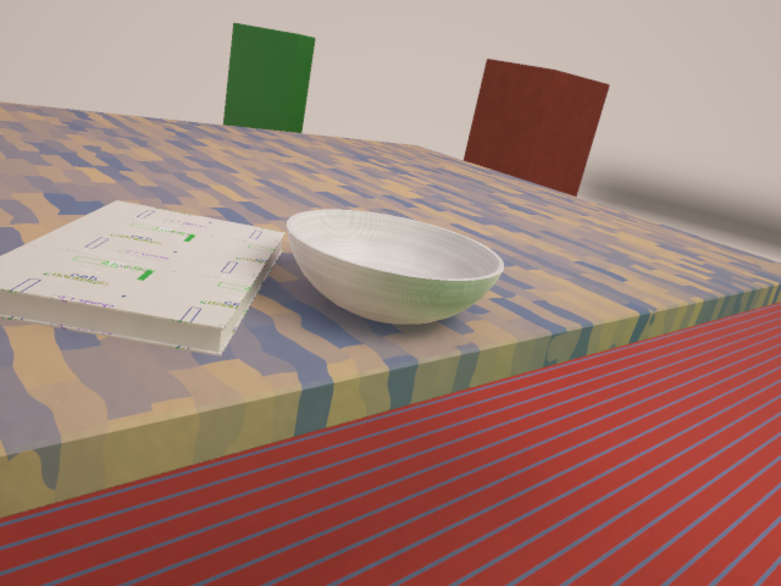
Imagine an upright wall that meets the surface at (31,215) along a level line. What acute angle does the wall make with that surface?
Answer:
~90 deg
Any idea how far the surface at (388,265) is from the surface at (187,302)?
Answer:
~17.5 cm
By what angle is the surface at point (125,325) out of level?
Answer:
~90 deg
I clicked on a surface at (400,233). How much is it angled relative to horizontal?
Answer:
~68 deg
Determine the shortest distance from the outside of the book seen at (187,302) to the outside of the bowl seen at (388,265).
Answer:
~2.0 cm
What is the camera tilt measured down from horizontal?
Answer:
~19 deg
